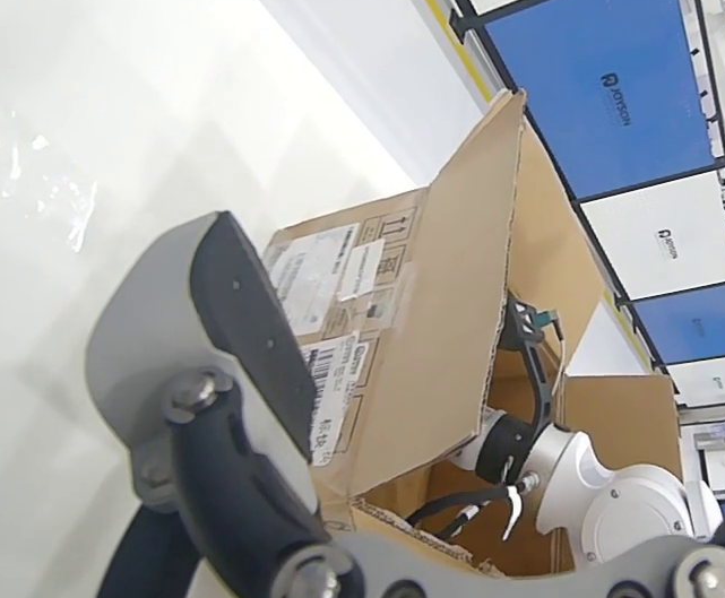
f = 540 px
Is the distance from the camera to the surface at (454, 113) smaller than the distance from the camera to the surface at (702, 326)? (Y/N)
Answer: Y
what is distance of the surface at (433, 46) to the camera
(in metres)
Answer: 2.27 m
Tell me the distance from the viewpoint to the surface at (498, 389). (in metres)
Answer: 0.62 m
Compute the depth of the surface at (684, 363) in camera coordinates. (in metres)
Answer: 4.81 m
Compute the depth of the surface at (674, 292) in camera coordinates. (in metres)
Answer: 3.95 m
